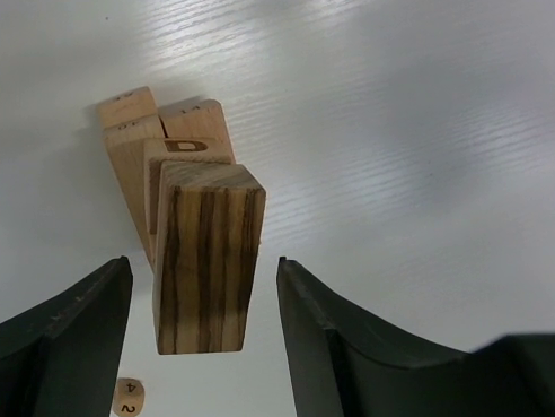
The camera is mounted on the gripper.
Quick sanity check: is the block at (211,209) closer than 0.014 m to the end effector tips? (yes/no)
no
